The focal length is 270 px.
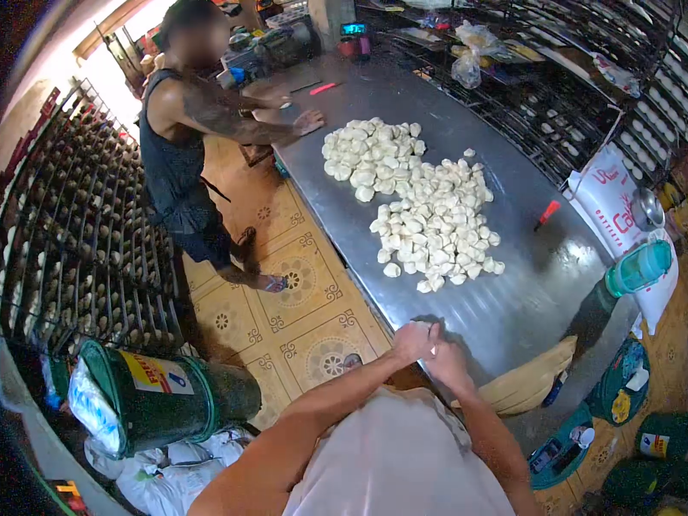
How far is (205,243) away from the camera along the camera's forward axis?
51.50 inches

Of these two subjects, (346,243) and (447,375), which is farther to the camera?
(346,243)

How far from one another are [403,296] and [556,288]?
0.482m

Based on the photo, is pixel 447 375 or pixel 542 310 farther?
pixel 542 310

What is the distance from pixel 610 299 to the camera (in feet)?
1.722

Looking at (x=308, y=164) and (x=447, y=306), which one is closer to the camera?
(x=447, y=306)

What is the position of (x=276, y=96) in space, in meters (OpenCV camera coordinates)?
(-0.363, -0.802, 1.120)

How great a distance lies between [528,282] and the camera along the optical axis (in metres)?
0.623

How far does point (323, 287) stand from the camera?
158.2cm

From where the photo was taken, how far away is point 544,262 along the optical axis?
62.9 centimetres

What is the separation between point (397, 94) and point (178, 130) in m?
1.106

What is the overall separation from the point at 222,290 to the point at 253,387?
72.1cm

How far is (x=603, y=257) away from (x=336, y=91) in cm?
137.2

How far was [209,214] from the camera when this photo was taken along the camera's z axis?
1.267 meters

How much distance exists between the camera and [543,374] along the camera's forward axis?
19.86 inches

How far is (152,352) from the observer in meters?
1.069

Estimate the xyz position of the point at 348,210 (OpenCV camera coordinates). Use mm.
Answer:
(13, -151, 832)

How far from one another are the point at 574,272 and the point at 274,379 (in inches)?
63.05

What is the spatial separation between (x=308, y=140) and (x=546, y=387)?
1.173m

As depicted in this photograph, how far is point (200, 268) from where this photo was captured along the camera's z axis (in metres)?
1.801

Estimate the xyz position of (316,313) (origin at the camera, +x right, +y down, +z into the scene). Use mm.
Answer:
(-167, 330, 1547)

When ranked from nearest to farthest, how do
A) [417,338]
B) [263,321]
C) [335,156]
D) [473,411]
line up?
[473,411], [417,338], [335,156], [263,321]

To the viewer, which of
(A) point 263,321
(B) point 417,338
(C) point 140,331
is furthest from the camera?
(A) point 263,321
